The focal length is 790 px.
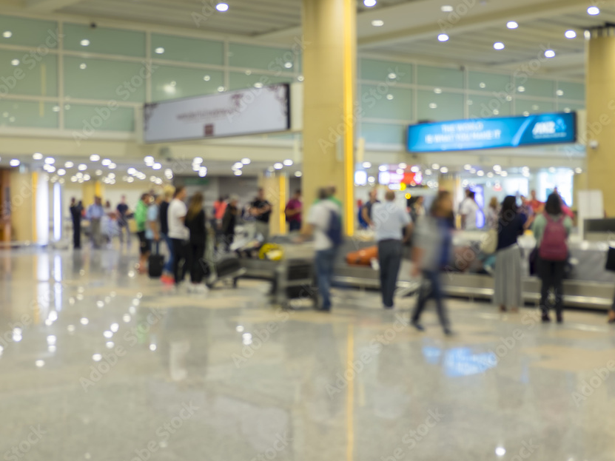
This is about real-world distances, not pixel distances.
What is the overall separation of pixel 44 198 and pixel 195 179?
24.6ft

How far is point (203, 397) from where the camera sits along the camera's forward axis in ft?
19.0

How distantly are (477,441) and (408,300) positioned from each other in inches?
288

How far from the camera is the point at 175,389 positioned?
19.9 ft

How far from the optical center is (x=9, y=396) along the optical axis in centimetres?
584

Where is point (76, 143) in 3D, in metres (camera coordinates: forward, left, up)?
(22.98, 6.69, 2.53)

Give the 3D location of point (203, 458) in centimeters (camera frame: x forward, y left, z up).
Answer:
(437, 57, -126)

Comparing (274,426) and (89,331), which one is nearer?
(274,426)

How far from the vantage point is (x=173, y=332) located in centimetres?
884

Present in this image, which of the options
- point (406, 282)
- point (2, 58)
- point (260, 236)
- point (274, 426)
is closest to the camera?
point (274, 426)

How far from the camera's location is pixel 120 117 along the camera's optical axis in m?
23.7

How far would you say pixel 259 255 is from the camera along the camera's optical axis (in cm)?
1508

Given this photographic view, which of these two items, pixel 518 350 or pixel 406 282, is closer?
pixel 518 350

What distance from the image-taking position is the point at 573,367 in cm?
694

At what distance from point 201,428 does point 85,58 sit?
65.9 ft

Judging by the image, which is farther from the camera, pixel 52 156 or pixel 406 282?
pixel 52 156

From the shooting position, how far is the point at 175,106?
22312 mm

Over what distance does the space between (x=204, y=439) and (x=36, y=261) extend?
17.1 m

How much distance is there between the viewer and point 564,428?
4976 mm

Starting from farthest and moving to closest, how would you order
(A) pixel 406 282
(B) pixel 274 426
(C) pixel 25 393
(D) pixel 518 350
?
1. (A) pixel 406 282
2. (D) pixel 518 350
3. (C) pixel 25 393
4. (B) pixel 274 426

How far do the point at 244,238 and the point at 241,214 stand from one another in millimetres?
15203

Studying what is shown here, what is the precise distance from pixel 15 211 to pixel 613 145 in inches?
833

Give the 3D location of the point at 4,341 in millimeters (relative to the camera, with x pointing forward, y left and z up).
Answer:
(8171, 3121, -1142)
